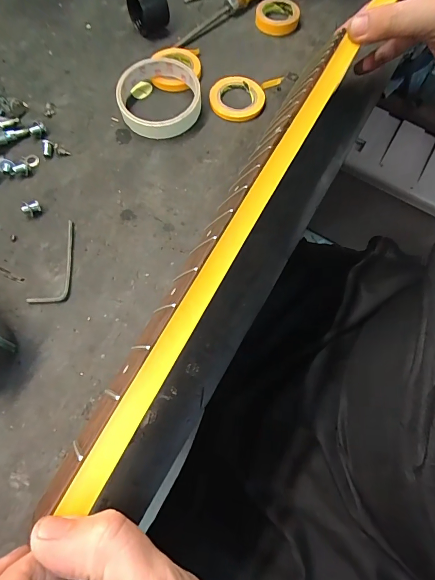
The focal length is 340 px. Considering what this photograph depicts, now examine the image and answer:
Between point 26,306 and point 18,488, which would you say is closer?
point 18,488

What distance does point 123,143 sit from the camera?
353mm

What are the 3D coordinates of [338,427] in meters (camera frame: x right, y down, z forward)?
(0.140, 0.159, 0.398)

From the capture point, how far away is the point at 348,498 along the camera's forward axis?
0.373 metres

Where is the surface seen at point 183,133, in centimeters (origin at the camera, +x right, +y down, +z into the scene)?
(-3.5, -16.2, 35.6)

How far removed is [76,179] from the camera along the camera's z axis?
337mm

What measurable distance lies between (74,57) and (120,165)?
0.174 m

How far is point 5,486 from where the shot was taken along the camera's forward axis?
24.1 cm

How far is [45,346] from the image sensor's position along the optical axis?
10.90 inches

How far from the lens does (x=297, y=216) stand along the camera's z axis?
1.072 feet

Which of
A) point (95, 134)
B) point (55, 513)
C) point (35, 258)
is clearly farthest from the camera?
point (95, 134)

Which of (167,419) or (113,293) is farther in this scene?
(113,293)

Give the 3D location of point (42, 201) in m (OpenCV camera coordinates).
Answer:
(-0.166, -0.084, 0.326)

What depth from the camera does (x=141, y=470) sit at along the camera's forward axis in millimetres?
247

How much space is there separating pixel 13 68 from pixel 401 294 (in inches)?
20.82

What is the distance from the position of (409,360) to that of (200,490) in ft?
1.035

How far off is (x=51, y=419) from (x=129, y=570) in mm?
143

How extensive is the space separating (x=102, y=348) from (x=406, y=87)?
94.0 centimetres

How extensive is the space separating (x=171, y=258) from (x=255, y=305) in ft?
0.281

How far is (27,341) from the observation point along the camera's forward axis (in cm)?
27.8

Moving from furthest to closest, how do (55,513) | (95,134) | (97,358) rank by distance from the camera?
(95,134) > (97,358) > (55,513)

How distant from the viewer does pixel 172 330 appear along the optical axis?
0.205 meters
